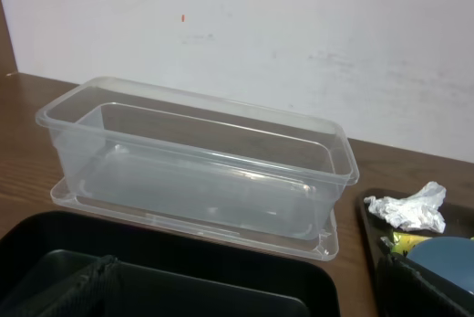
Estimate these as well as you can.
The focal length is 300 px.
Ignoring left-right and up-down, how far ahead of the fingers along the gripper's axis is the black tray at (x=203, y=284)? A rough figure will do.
13cm

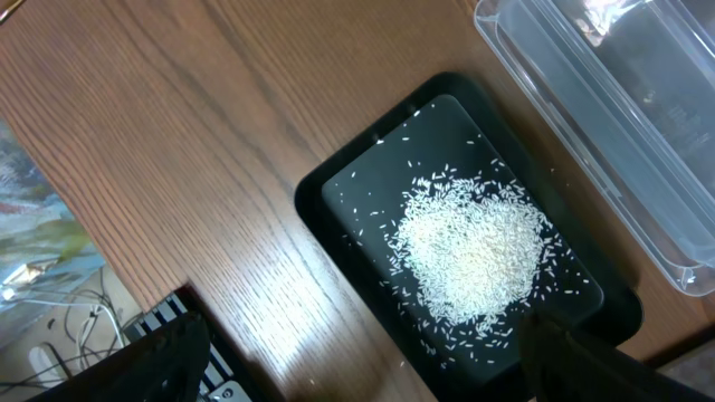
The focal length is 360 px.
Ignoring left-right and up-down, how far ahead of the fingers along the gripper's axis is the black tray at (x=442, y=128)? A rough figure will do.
27cm

